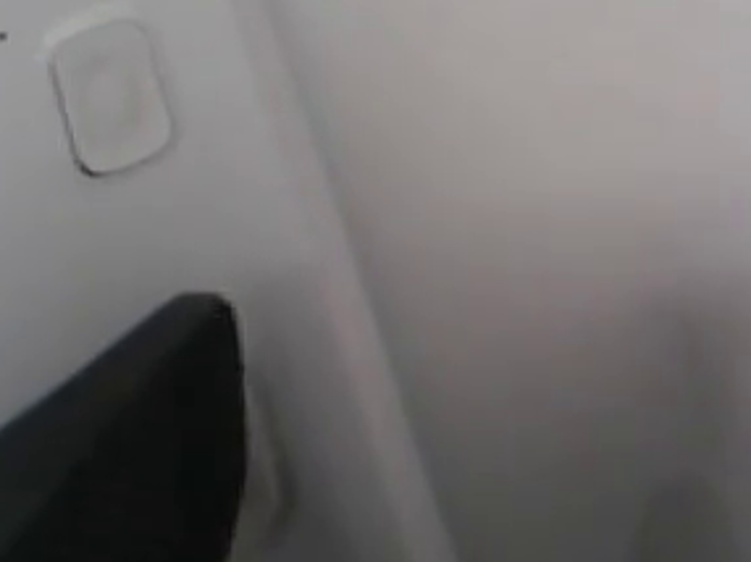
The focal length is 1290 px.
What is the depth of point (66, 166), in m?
0.138
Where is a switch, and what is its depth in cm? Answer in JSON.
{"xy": [103, 69], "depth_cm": 14.3}
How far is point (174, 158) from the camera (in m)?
0.136
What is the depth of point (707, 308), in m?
0.152
